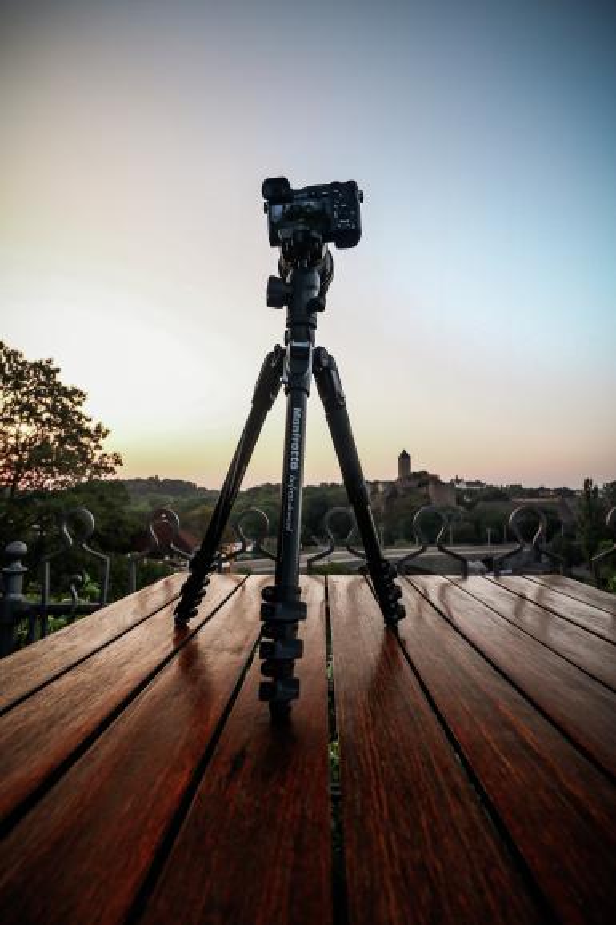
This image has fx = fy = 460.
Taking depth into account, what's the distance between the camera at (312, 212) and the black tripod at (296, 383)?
Around 0.220 m.
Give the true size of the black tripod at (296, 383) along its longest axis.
Around 0.494 m.
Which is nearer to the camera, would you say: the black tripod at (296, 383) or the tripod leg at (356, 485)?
The black tripod.
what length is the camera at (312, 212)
Around 0.111 m.
